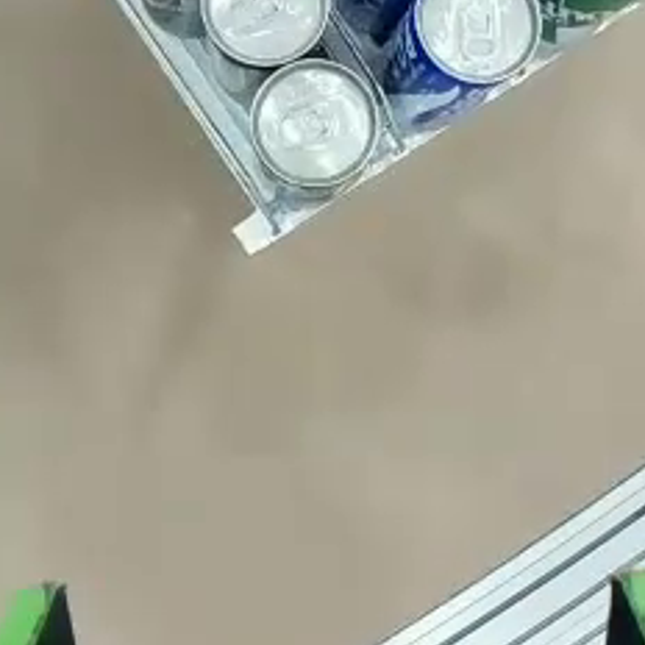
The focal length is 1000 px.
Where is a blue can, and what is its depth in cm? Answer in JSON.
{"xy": [471, 26], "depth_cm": 38.5}
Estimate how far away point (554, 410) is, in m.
0.538
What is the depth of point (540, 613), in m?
0.672
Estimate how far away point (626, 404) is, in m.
0.543
